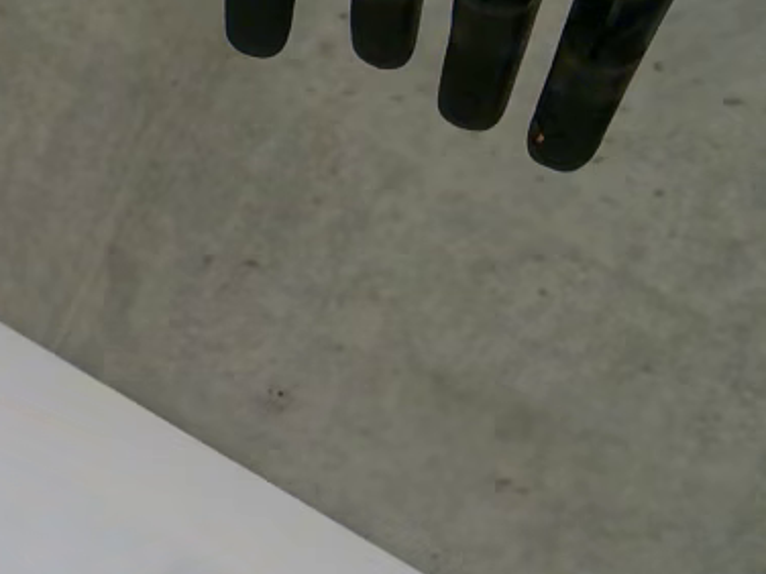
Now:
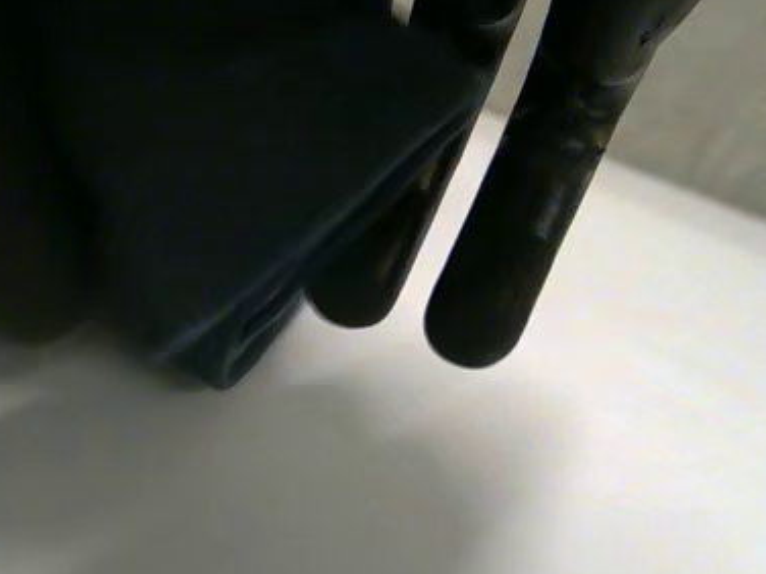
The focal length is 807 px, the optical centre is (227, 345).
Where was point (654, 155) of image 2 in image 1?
[26, 319]
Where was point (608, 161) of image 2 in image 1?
out of view
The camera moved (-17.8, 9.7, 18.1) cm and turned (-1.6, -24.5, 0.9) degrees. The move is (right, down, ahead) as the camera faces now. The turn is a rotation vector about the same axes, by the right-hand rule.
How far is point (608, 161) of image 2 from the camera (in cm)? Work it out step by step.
Match in image 1: out of view, so can't triangulate
Depth by eye ≈ 61.2 cm
